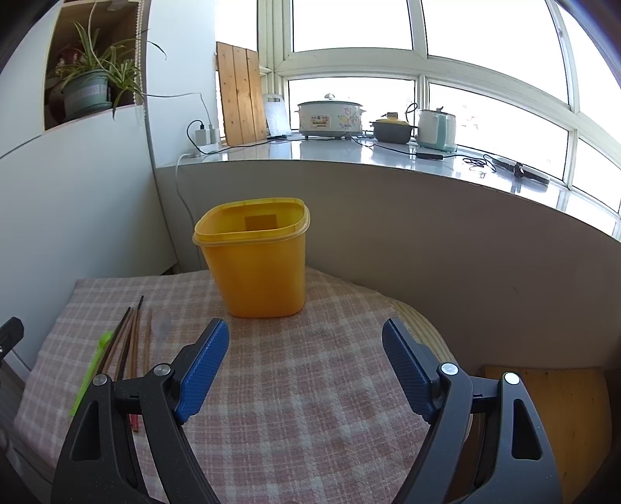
Operator: How about the yellow tub, does it exceed 0.05 m across?
Robot: yep
